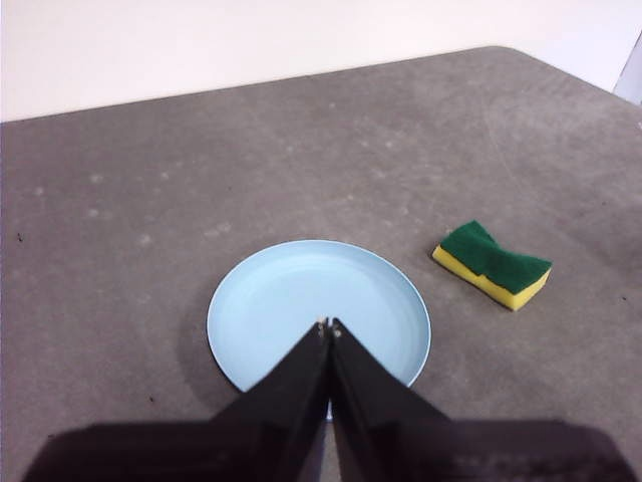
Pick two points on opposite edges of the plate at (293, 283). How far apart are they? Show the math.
Actual size ~ 20.8 cm
Edge pixels: (206, 317), (427, 310)
Size in pixels = sqrt((427 - 206)**2 + (317 - 310)**2) = 221 px
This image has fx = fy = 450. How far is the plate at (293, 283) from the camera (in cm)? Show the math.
Depth = focal length * actual size / size in pixels = 450 * 20.8 / 221 = 42.4 cm
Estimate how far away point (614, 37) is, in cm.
126.2
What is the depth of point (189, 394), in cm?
37.7
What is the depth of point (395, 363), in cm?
40.7
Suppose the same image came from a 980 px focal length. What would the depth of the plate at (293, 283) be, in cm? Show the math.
Depth = focal length * actual size / size in pixels = 980 * 20.8 / 221 = 92.2 cm
